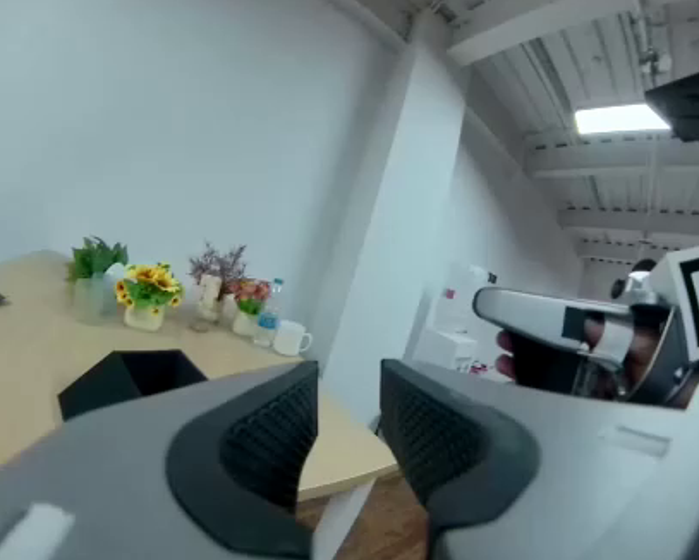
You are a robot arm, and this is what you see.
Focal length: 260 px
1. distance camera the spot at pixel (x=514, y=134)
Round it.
~7 feet
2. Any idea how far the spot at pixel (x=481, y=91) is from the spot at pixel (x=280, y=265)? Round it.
~7 feet
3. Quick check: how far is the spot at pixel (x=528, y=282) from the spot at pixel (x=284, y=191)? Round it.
~11 feet
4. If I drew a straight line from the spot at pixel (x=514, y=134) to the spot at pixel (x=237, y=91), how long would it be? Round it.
~9 feet
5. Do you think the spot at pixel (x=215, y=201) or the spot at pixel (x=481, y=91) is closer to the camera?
the spot at pixel (x=215, y=201)
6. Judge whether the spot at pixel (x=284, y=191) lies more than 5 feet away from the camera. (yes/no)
no
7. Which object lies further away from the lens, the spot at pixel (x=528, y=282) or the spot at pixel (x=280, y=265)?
the spot at pixel (x=528, y=282)
